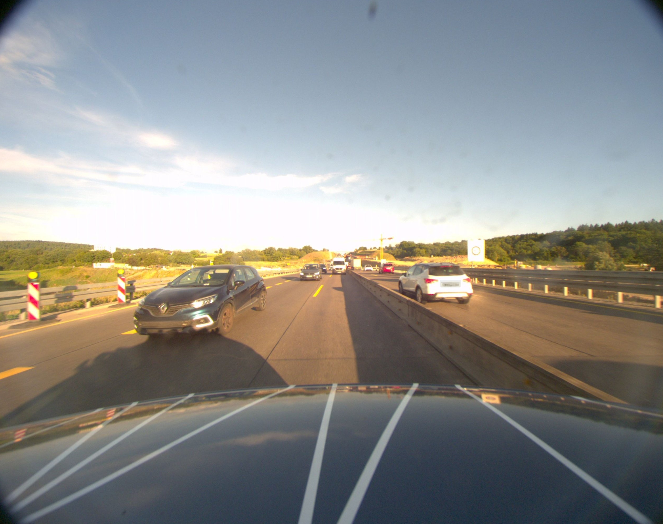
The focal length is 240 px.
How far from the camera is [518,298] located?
11.0 metres

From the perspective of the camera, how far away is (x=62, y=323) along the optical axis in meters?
7.46

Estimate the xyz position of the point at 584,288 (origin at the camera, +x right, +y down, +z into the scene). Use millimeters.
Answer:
(10025, 1034, 9327)

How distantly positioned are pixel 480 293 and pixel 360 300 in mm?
5559

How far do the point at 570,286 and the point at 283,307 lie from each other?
39.1 feet

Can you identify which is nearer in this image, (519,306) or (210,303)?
(210,303)

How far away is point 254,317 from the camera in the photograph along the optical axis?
7569 mm

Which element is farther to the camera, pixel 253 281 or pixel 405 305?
pixel 253 281

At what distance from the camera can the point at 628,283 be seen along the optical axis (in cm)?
783

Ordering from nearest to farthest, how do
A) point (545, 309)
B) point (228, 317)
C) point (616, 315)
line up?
point (228, 317)
point (616, 315)
point (545, 309)

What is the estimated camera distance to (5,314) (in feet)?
21.8

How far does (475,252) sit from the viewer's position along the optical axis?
1821 cm

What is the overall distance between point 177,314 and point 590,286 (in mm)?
13716

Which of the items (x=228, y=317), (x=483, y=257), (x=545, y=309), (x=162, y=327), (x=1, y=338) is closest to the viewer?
(x=162, y=327)

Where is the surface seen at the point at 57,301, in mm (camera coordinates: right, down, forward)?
(-9086, 1307, 8076)

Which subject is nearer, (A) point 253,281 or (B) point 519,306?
(A) point 253,281

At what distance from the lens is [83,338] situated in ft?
19.2

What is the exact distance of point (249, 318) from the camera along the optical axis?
7.50 m

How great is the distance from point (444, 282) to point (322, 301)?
17.9 ft

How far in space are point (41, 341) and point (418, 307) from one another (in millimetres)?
10689

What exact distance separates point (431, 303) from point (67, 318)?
11645mm

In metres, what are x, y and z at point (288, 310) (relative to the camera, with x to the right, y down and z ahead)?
(-1.55, 1.74, 8.59)

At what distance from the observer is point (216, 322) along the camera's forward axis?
4976mm
